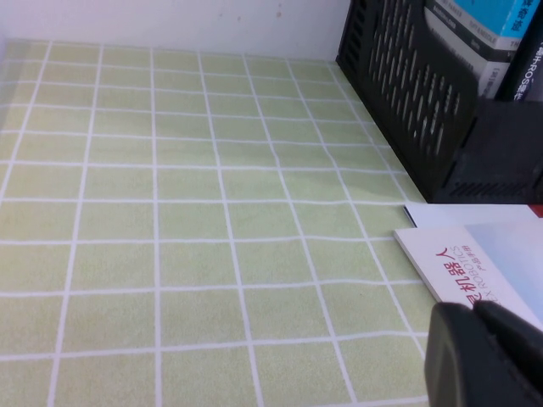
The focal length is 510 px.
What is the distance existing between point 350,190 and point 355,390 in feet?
0.600

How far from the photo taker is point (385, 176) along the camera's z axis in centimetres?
44.4

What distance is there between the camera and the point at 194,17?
55.8 cm

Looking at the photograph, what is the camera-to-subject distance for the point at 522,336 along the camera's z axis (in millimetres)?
96

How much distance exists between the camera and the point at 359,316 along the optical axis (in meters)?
0.316

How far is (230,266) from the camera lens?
33.1cm

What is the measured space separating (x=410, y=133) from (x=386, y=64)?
0.089m

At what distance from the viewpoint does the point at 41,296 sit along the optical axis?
292 mm

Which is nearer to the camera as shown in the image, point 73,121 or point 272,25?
point 73,121

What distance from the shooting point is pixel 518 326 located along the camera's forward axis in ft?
0.327

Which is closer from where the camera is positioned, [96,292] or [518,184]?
[96,292]

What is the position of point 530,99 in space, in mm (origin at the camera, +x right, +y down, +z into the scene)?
(184, -78, 372)

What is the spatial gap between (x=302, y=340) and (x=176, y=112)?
10.35 inches

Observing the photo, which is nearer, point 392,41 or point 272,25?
point 392,41

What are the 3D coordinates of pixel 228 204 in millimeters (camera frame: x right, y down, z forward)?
(-33, -3, 380)

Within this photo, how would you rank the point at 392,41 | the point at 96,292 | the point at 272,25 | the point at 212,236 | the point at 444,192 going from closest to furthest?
the point at 96,292 → the point at 212,236 → the point at 444,192 → the point at 392,41 → the point at 272,25

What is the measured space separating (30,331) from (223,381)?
0.344 feet

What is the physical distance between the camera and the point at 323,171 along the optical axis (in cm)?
43.5

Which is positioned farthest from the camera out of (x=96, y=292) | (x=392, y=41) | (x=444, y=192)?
(x=392, y=41)

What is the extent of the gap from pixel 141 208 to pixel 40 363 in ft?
0.428

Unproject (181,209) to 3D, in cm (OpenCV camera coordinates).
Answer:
(-6.5, 0.1, 36.7)

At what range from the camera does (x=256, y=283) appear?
32.4cm

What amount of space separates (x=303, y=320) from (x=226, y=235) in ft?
0.275
